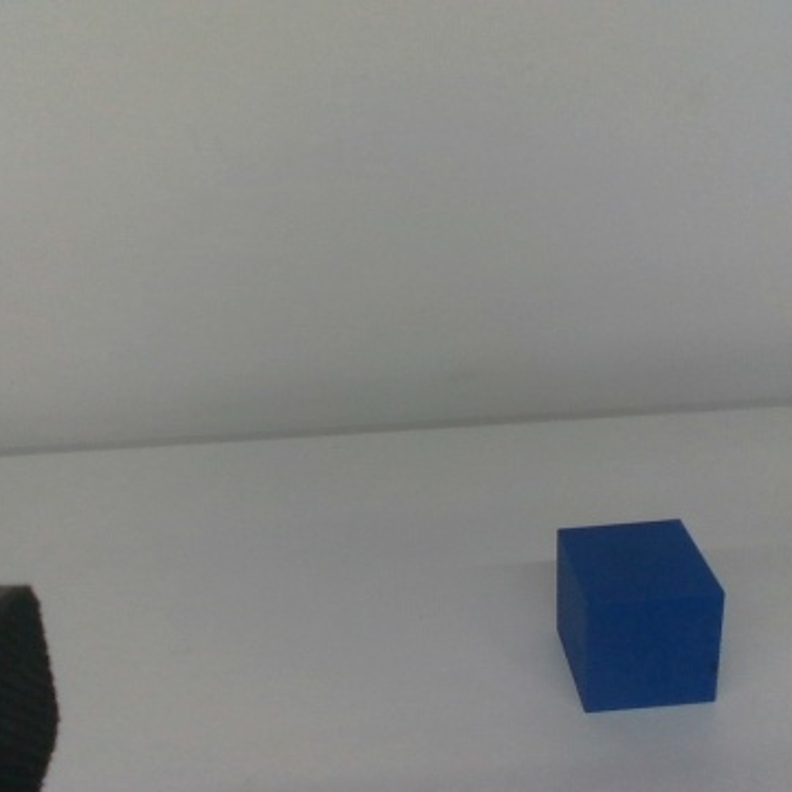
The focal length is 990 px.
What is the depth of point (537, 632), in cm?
42.0
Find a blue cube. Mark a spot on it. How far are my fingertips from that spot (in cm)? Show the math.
Where the fingertips would meet: pixel (440, 640), depth: about 11.9 cm
Blue cube: pixel (641, 612), depth: about 35.5 cm
Ahead = object depth - fingertip depth = 35.5 - 11.9 = 23.6 cm
Right of the fingertips: about 7.9 cm
Down from the fingertips: about 4.7 cm
Total distance = sqrt(ahead^2 + right^2 + down^2) = sqrt(23.6^2 + 7.9^2 + 4.7^2) = 25.3 cm
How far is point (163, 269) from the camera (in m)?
0.594
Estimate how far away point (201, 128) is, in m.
0.560
